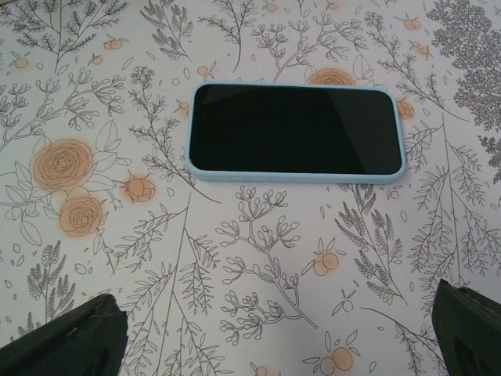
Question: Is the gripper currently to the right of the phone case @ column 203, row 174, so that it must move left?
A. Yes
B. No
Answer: A

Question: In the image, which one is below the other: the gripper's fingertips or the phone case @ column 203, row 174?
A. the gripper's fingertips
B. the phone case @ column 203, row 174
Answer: A

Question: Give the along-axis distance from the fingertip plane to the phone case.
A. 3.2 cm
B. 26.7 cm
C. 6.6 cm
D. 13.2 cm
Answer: D

